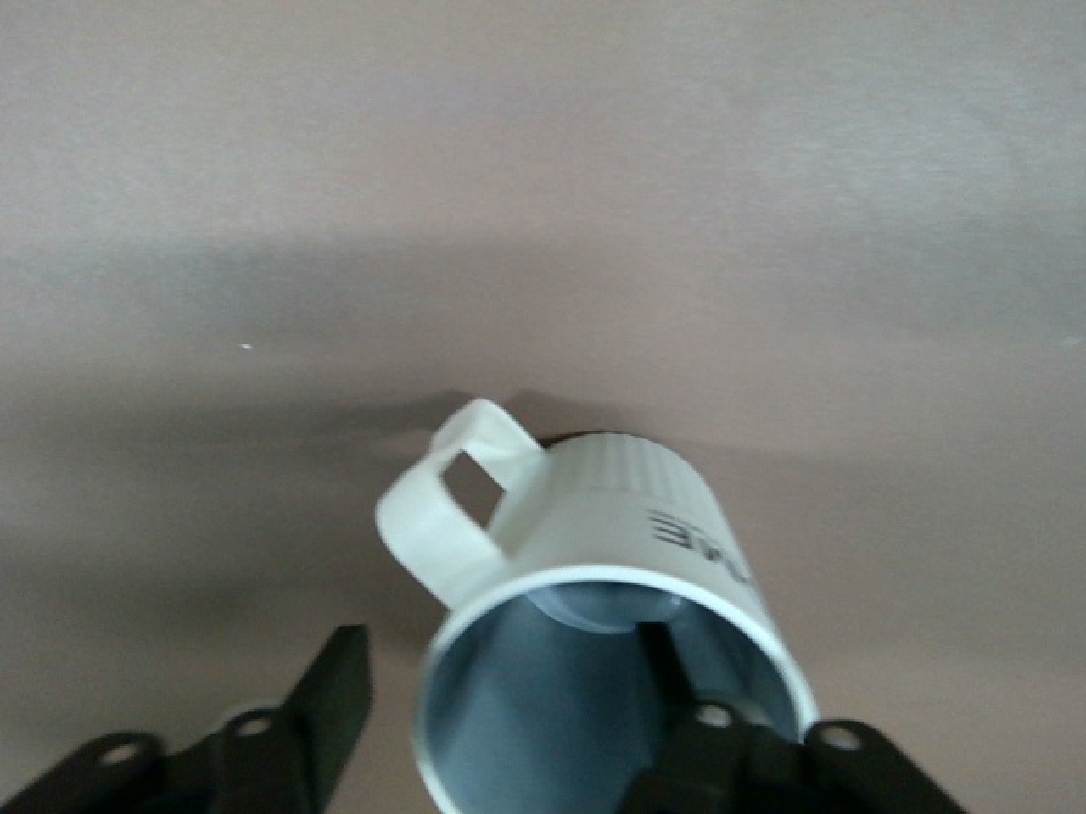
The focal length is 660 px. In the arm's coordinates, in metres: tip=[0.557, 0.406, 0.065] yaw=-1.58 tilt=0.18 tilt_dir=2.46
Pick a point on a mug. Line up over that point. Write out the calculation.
Mug: at (626, 526)
Where the gripper would land: (537, 527)
Error right in the picture ≈ 0.030 m
Error up in the picture ≈ 0.039 m
Picture right, in the arm's axes = (cos(yaw), sin(yaw)) = (cos(-1.58), sin(-1.58)) = (-0.009, -1.000)
Picture up, in the arm's axes = (-sin(yaw), cos(yaw)) = (1.000, -0.009)
Move = error right * picture right + error up * picture up = 0.030 * (-0.009, -1.000) + 0.039 * (1.000, -0.009) = (0.039, -0.030) m
Goal = tip + move = (0.557, 0.406) + (0.039, -0.030) = (0.596, 0.376) m
Length of the move = sqrt(0.039^2 + (-0.030)^2) = 0.049 m
Lined up to begin with (within 0.02 m)? 0.049 >= 0.02, so no
